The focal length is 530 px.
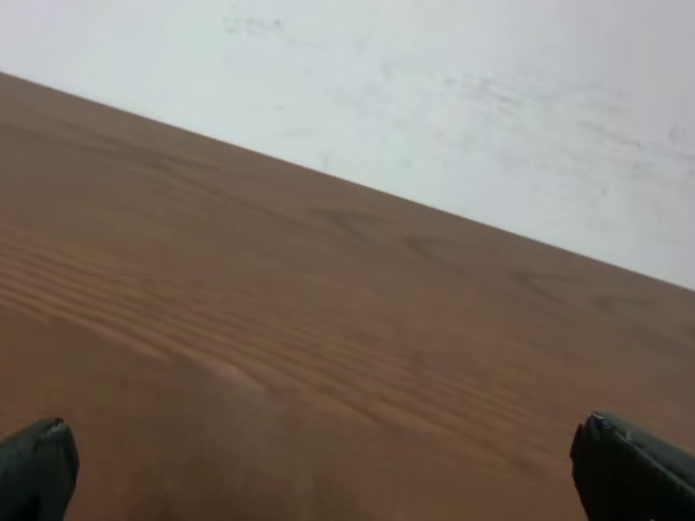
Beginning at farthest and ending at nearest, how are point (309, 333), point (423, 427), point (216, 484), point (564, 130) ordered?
point (564, 130), point (309, 333), point (423, 427), point (216, 484)

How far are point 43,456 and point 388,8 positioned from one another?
0.537 metres

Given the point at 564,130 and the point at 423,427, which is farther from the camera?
the point at 564,130

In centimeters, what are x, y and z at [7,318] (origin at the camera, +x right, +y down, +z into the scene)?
(-20.6, 3.5, 30.9)

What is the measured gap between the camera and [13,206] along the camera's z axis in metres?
0.400

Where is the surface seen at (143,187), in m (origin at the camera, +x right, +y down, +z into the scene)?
(-0.189, -0.068, 0.481)

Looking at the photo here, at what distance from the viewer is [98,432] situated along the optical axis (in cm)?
26.6

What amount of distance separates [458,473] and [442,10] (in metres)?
0.431

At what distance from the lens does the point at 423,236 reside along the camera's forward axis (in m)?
0.562

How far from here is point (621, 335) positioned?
19.99 inches

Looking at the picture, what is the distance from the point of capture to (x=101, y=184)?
1.527 ft

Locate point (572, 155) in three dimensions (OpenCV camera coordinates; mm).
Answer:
(244, -115, 581)

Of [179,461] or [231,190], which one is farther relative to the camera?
[231,190]

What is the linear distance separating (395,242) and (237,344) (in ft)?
0.765

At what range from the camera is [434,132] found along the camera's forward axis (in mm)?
586

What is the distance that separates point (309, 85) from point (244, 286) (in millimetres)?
277

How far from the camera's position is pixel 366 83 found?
0.568 metres

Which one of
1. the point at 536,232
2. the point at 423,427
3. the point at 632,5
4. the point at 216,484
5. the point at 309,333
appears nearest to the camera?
the point at 216,484

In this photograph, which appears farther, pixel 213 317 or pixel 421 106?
pixel 421 106

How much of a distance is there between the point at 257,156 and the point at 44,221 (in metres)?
0.265

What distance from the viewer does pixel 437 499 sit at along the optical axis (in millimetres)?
295

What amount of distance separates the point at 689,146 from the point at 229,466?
22.00 inches

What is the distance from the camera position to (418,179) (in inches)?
24.20
